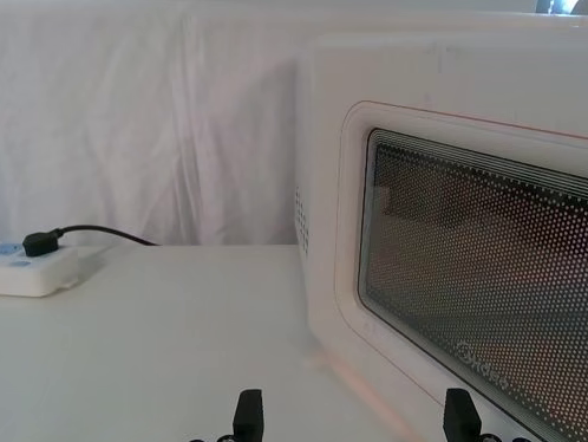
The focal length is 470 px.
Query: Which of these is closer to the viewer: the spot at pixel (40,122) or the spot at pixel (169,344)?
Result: The closer one is the spot at pixel (169,344).
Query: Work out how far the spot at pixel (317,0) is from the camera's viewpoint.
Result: Somewhere near 836 millimeters.
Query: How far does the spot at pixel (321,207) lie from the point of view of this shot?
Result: Its depth is about 352 millimeters.
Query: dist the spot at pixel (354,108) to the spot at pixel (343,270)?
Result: Best guess: 120 millimeters.
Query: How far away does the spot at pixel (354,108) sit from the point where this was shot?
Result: It's 301 millimeters away.
